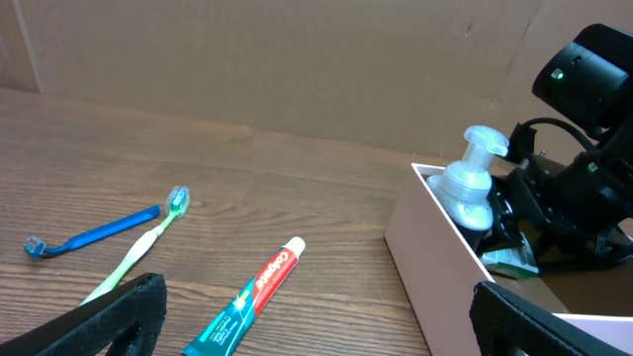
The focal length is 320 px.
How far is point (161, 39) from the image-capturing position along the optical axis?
0.51 m

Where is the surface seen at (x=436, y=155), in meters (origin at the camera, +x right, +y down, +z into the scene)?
(0.237, -0.047, 0.641)

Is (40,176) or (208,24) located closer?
(40,176)

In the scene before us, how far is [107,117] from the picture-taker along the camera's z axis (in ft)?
1.74

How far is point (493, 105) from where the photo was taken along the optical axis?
23.30 inches

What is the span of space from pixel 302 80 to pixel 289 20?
96 mm

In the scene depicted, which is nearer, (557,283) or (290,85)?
(557,283)

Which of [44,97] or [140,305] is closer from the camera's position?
[140,305]

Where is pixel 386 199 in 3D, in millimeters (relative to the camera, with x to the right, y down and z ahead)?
(99, 29, 469)

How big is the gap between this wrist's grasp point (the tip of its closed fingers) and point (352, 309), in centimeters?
21.9

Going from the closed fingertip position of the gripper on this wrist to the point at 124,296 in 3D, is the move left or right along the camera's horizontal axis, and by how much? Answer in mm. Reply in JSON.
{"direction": "left", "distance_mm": 46}

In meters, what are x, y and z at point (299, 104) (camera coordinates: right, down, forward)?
(-0.034, -0.134, 0.577)

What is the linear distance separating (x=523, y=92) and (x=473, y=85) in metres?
0.10

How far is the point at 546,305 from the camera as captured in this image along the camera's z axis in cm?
33.0

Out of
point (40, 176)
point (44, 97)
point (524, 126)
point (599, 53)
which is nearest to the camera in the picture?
point (599, 53)

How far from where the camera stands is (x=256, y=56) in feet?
1.74

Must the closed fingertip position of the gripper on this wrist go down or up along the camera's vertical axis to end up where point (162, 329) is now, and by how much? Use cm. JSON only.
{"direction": "down", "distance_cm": 8.2}

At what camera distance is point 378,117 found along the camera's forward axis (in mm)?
595

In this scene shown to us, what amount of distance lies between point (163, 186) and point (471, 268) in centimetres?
35.1

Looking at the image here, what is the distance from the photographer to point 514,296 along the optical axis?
79mm

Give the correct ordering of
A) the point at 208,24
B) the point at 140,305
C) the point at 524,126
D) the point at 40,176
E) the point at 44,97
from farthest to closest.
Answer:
the point at 44,97 → the point at 208,24 → the point at 40,176 → the point at 524,126 → the point at 140,305

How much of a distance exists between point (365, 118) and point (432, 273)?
376 millimetres

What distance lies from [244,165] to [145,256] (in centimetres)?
20.5

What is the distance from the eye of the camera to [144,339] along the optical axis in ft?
0.28

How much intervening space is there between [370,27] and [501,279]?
0.41 m

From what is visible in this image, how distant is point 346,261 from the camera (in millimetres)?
346

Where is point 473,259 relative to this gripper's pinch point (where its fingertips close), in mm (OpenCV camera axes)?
(108, 22, 125)
